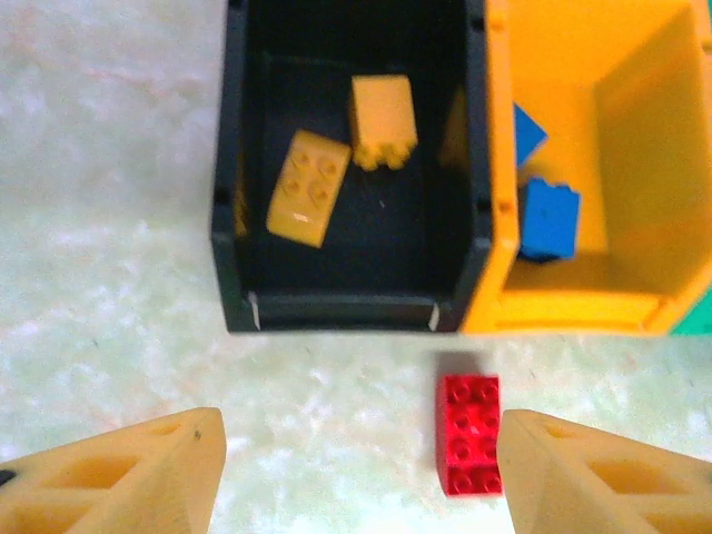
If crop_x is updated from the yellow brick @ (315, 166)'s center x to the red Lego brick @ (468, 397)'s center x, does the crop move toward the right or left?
Right.
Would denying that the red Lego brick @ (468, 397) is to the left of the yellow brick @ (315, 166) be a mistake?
No.
